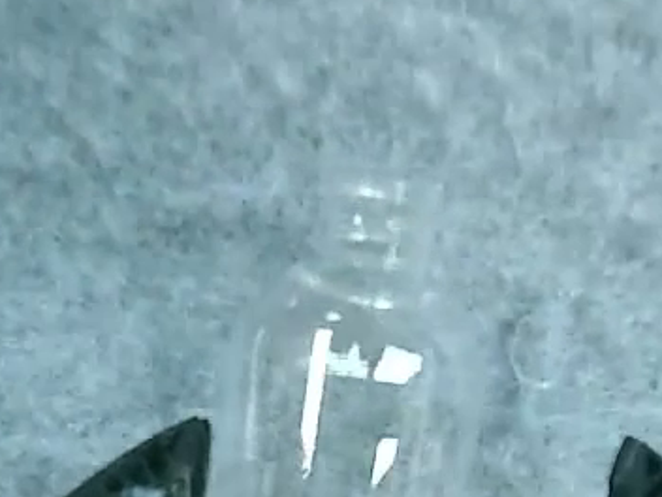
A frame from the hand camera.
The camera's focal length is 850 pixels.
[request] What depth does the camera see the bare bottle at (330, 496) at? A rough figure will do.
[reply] About 16 cm.
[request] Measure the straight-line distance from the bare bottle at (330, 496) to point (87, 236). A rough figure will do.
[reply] About 7 cm.
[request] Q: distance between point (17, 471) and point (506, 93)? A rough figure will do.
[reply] About 11 cm.
